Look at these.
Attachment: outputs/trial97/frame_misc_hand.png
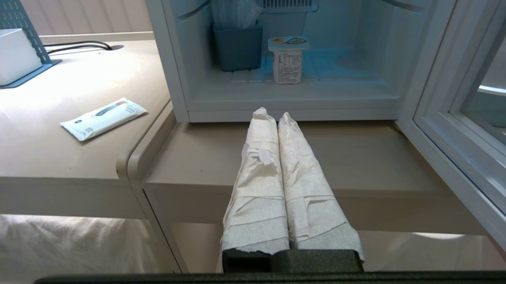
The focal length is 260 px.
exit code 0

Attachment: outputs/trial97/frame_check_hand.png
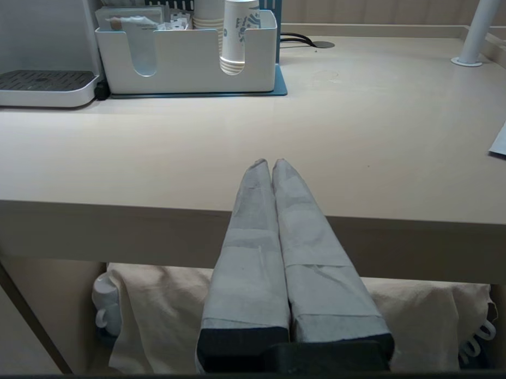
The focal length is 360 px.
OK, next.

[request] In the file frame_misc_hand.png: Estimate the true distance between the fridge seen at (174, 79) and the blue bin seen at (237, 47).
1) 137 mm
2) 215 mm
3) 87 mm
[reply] 1)
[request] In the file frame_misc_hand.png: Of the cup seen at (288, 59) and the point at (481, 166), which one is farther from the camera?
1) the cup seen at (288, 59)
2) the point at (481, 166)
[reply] 1)
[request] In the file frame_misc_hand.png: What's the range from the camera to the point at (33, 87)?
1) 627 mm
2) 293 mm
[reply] 1)
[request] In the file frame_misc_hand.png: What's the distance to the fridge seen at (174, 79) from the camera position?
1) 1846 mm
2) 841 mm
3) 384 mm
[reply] 3)
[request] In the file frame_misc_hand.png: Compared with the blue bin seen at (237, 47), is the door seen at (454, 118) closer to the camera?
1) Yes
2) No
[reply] 1)
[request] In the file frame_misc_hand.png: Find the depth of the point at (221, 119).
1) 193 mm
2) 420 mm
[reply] 2)
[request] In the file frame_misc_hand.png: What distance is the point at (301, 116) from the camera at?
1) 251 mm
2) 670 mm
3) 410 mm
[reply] 3)
